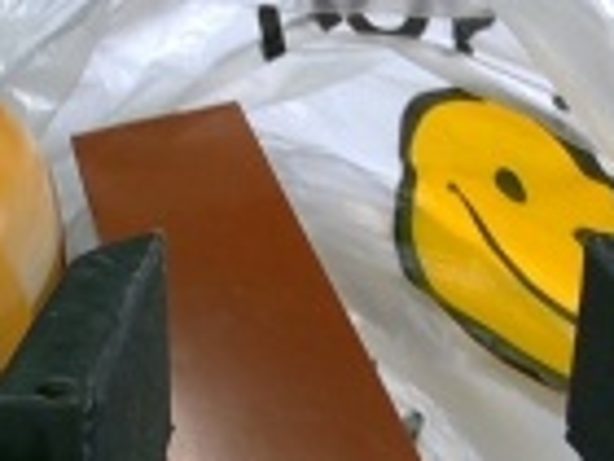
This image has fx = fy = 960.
Operator: In this picture, how far from the camera is point (581, 147)?
Robot: 245 millimetres
Operator: is point (190, 362) nearer to camera compared to point (265, 217)
Write 1 for yes and 0 for no.
Robot: 1
Operator: Point (190, 362) is how far from point (103, 41)?
Robot: 116 millimetres
Operator: What is the distance between point (265, 217) and point (445, 50), measured point to point?
Robot: 73 millimetres
Operator: How far back from the lens is point (414, 305)?
Robot: 283 millimetres
Operator: Is point (445, 50) more distant from the camera than 100 millimetres? Write 1 for yes and 0 for no.
Robot: 1
